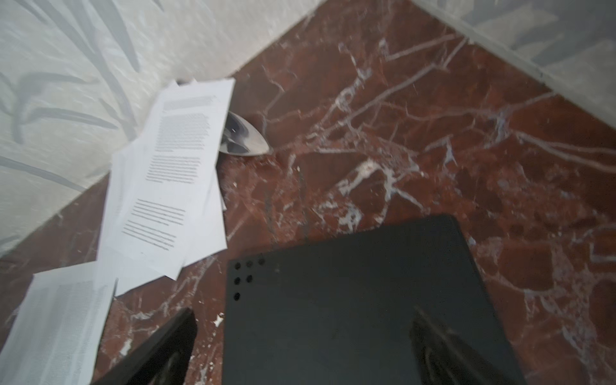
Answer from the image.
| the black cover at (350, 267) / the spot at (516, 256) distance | 130 millimeters |
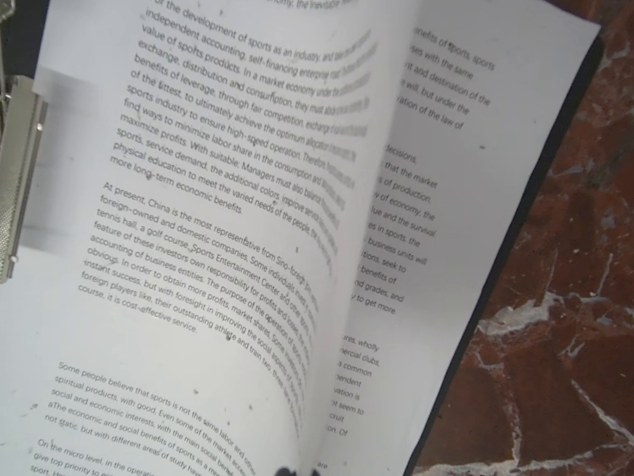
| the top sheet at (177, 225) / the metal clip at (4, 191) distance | 63 millimeters |
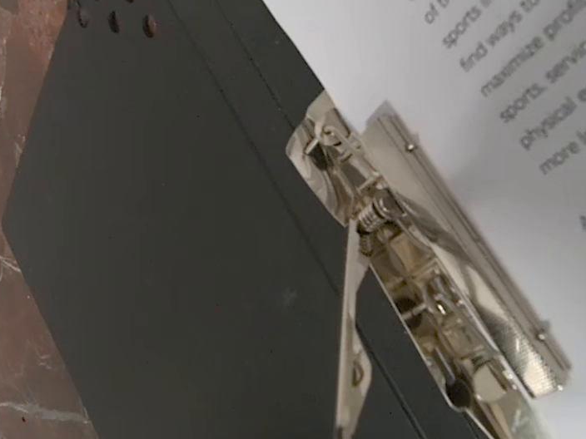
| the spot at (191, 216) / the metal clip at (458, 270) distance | 111 millimeters |
